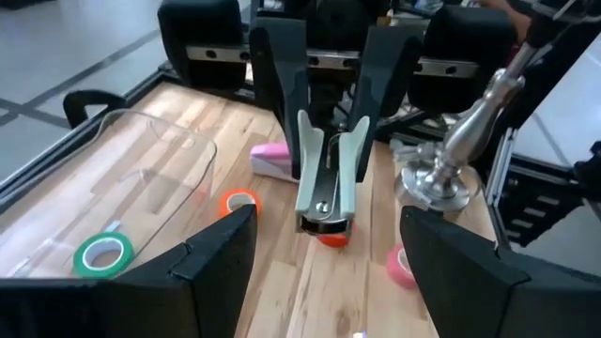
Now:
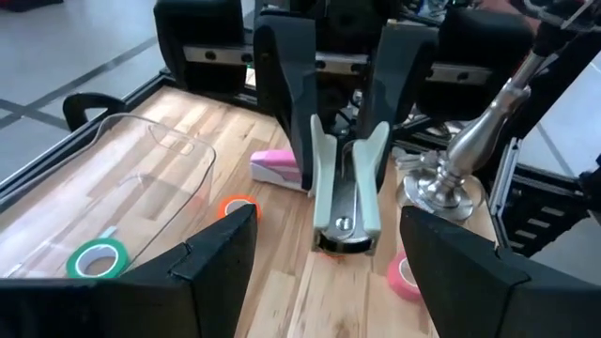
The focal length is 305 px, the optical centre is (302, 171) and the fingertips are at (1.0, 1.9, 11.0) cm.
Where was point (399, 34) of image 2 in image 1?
[385, 31]
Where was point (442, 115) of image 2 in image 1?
[433, 107]
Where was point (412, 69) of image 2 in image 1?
[398, 64]
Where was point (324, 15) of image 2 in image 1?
[315, 15]
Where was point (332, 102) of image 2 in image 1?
[327, 97]
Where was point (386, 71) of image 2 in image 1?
[372, 67]
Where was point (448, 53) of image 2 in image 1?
[436, 48]
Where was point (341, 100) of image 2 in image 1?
[336, 94]
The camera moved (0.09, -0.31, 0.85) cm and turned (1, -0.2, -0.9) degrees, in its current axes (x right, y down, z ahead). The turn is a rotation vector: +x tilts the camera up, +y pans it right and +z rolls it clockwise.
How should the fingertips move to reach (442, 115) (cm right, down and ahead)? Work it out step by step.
In image 1: (433, 107)
Lens distortion: small
With the camera's turn undone = (433, 107) rotated by (-1, 0.2, 0.9) degrees = (435, 115)
Parallax in x = 435 - 442 = -7 px, too small to triangulate
Depth by eye ≈ 18.9 cm
Right of the camera = (x - centre x) × depth / focal length = (442 - 302) × 18.9 / 305 = 8.7 cm
Down from the camera = (y - centre y) × depth / focal length = (115 - 171) × 18.9 / 305 = -3.5 cm
Offset = (right, down, depth) - fingertips = (8.7, -3.5, 18.9) - (1.0, 1.9, 11.0) = (7.7, -5.4, 7.9) cm
Between the fingers? no
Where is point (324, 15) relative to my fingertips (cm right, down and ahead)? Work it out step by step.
In image 1: (315, 15)
Lens distortion: small
With the camera's turn undone = (315, 15) rotated by (-1, 0.2, 0.9) degrees = (318, 22)
Parallax in y = 22 - 15 = 7 px, too small to triangulate
Depth by eye ≈ 16.1 cm
Right of the camera = (x - centre x) × depth / focal length = (324 - 302) × 16.1 / 305 = 1.2 cm
Down from the camera = (y - centre y) × depth / focal length = (15 - 171) × 16.1 / 305 = -8.2 cm
Offset = (right, down, depth) - fingertips = (1.2, -8.2, 16.1) - (1.0, 1.9, 11.0) = (0.2, -10.1, 5.1) cm
Between the fingers? no
